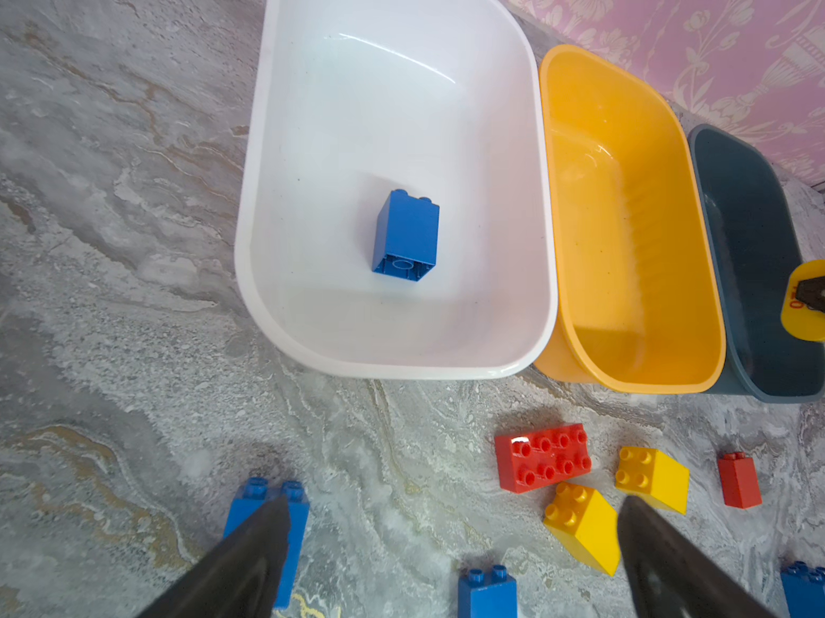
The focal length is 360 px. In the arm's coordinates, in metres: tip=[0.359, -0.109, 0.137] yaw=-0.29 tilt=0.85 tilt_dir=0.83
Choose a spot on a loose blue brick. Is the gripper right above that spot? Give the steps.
Loose blue brick: at (245, 496)
Going straight down, the gripper lands at: (351, 466)
Gap right in the picture ≈ -0.050 m
Gap up in the picture ≈ -0.006 m
Picture right, in the arm's axes = (cos(yaw), sin(yaw)) = (cos(-0.29), sin(-0.29)) = (0.958, -0.286)
Picture up, in the arm's axes = (-sin(yaw), cos(yaw)) = (0.286, 0.958)
Move = gap right × picture right + gap up × picture up = -0.050 × (0.958, -0.286) + (-0.006) × (0.286, 0.958) = (-0.050, 0.009) m
Target = tip + move = (0.359, -0.109) + (-0.050, 0.009) = (0.309, -0.100) m
Length of the move = √((-0.050)² + 0.009²) = 0.051 m
Lined up (within 0.02 m)? 0.051 ≥ 0.02, so no
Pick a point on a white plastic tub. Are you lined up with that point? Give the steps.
White plastic tub: at (389, 111)
Going straight down, the gripper lands at: (351, 466)
Gap right in the picture ≈ 0.009 m
Gap up in the picture ≈ 0.227 m
Picture right, in the arm's axes = (cos(yaw), sin(yaw)) = (cos(-0.29), sin(-0.29)) = (0.958, -0.286)
Picture up, in the arm's axes = (-sin(yaw), cos(yaw)) = (0.286, 0.958)
Move = gap right × picture right + gap up × picture up = 0.009 × (0.958, -0.286) + 0.227 × (0.286, 0.958) = (0.074, 0.215) m
Target = tip + move = (0.359, -0.109) + (0.074, 0.215) = (0.433, 0.106) m
Length of the move = √(0.074² + 0.215²) = 0.227 m
Lined up (within 0.02 m)? 0.227 ≥ 0.02, so no
